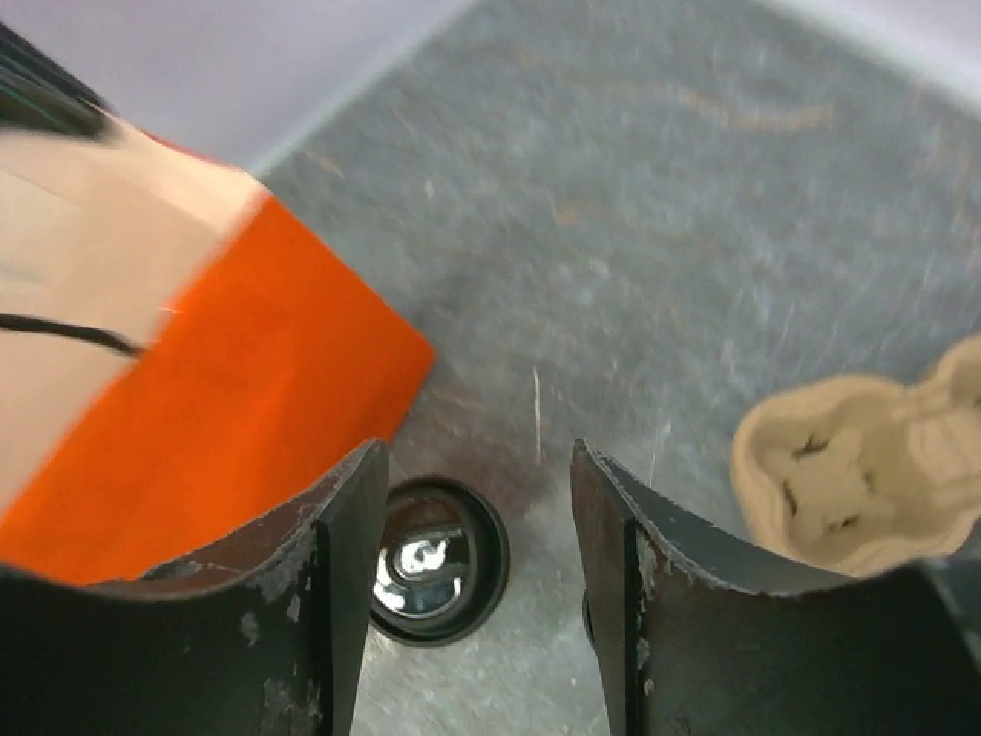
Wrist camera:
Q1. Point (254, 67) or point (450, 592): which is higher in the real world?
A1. point (450, 592)

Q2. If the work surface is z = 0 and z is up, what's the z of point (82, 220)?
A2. 27.7 cm

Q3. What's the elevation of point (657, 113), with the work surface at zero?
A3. 0.0 cm

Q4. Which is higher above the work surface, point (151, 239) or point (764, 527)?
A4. point (151, 239)

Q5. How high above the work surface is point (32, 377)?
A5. 26.7 cm

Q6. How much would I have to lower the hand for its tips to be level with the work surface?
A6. 26.9 cm

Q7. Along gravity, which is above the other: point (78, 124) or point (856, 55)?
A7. point (78, 124)

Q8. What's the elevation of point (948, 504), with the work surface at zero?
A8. 5.6 cm

